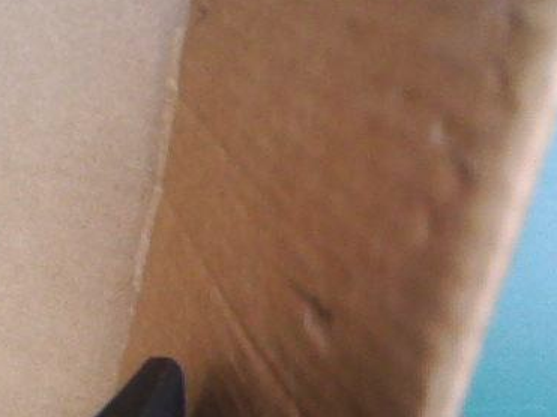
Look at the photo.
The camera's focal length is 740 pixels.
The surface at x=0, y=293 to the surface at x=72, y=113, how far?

4.9 centimetres

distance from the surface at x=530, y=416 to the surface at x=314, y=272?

12.0 centimetres

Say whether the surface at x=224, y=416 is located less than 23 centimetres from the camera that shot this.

yes

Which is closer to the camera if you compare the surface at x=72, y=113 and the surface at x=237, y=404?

the surface at x=237, y=404

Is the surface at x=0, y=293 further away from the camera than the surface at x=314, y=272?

yes

